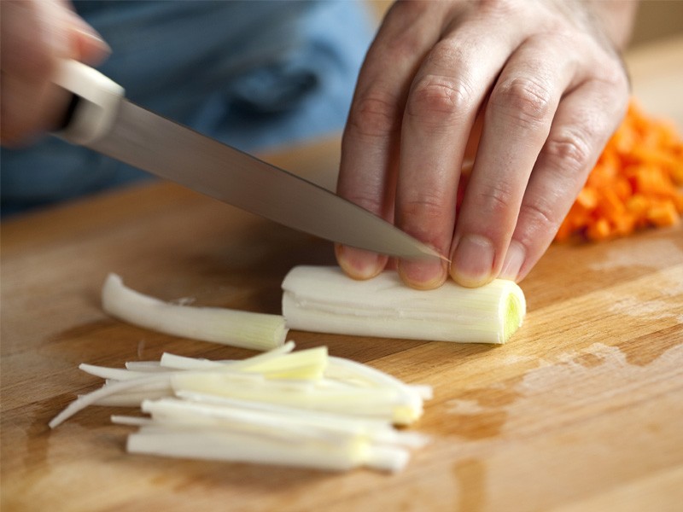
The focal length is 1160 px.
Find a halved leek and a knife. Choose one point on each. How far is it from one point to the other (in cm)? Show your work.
Halved leek: at (399, 307), depth ≈ 35.4 cm
Knife: at (217, 165), depth ≈ 34.9 cm
Difference in the image plane ≈ 7.0 cm
Depth difference = 35.4 − 34.9 = 0.5 cm
Total distance = √(difference in the image plane² + depth difference²) = √(7.0² + 0.5²) = 7.0 cm
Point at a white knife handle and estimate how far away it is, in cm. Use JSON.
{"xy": [87, 101], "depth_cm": 32.7}
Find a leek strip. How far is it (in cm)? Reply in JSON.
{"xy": [265, 450], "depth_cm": 30.8}
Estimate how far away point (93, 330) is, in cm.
38.9
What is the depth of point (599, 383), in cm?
32.3
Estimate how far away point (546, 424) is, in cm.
31.0
